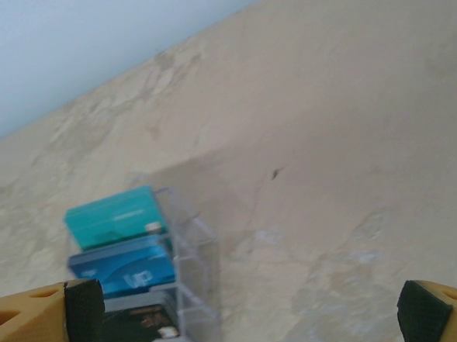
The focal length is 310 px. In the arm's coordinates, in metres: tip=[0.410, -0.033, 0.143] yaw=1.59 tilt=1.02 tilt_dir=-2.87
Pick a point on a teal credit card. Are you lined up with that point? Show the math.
Teal credit card: at (128, 215)
Spot straight below the gripper: (325, 324)
Offset right in the picture ≈ -0.124 m
Offset up in the picture ≈ 0.072 m
Picture right, in the arm's axes = (cos(yaw), sin(yaw)) = (cos(1.59), sin(1.59)) = (-0.019, 1.000)
Picture up, in the arm's axes = (-sin(yaw), cos(yaw)) = (-1.000, -0.019)
Move = offset right × picture right + offset up × picture up = -0.124 × (-0.019, 1.000) + 0.072 × (-1.000, -0.019) = (-0.070, -0.125) m
New position = tip + move = (0.410, -0.033) + (-0.070, -0.125) = (0.340, -0.158) m
Distance to move = √((-0.070)² + (-0.125)²) = 0.143 m
Lined up (within 0.02 m)? 0.143 ≥ 0.02, so no
